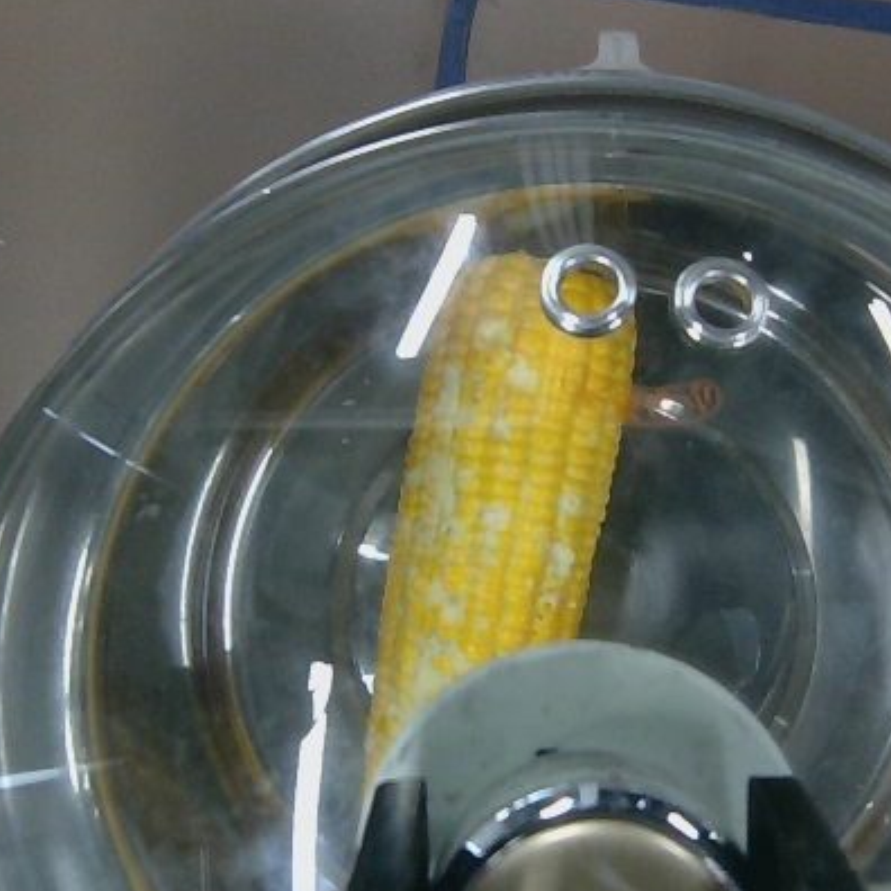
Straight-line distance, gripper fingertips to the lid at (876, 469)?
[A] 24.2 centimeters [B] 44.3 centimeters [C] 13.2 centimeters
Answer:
[C] 13.2 centimeters
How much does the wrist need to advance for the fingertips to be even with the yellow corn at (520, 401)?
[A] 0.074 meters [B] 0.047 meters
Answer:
[A] 0.074 meters
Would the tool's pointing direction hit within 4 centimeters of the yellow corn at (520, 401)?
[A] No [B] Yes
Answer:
[A] No
